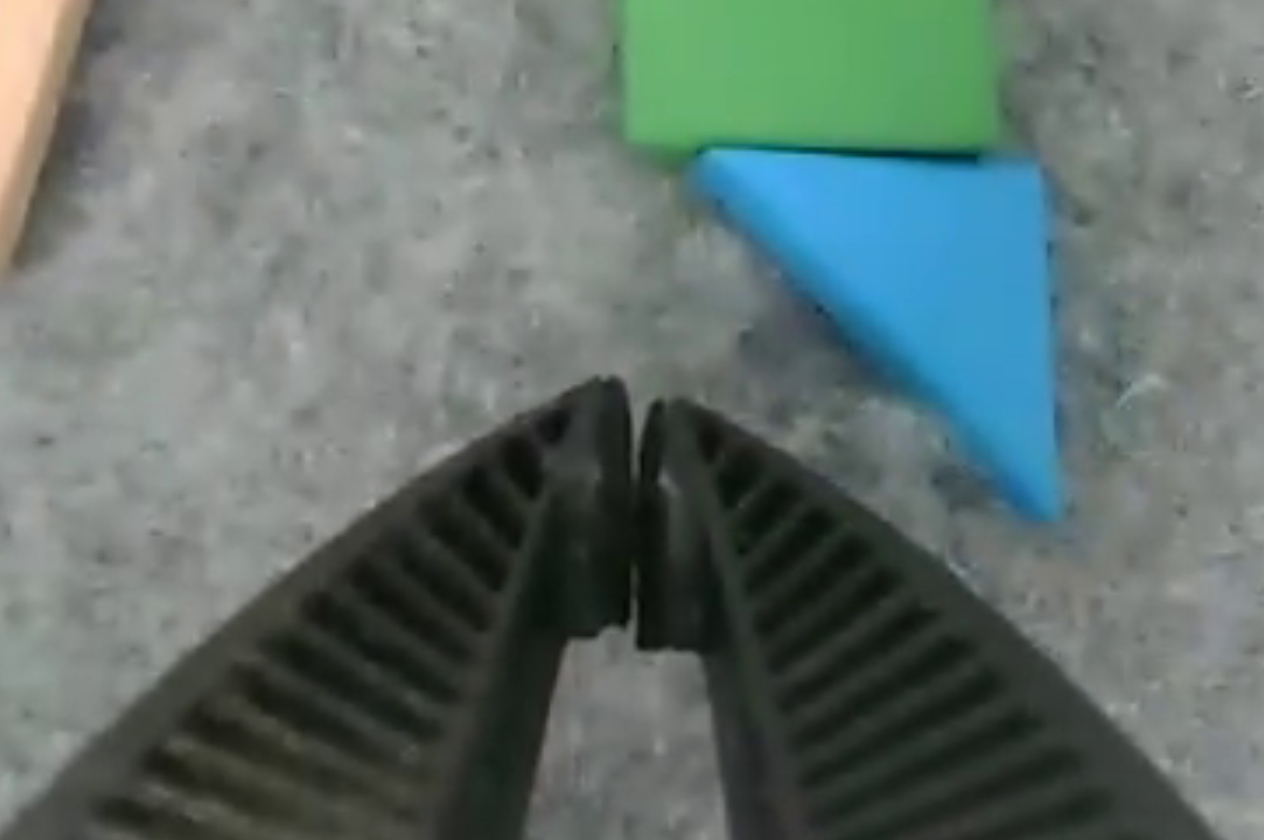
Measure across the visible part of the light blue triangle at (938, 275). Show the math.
Physical span ≈ 2.4 cm
Edge pixels: (863, 352), (1037, 175)
Span in pixels = √((1037 - 863)² + (352 - 175)²) = 248 px
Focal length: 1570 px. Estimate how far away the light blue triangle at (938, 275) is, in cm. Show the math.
Distance = focal length · physical span / span in pixels = 1570 · 2.4 / 248 = 15.2 cm
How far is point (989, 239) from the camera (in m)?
0.151
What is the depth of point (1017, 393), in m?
0.149
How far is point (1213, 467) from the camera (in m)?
0.166
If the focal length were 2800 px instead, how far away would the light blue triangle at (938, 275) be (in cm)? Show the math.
Distance = focal length · physical span / span in pixels = 2800 · 2.4 / 248 = 27.1 cm
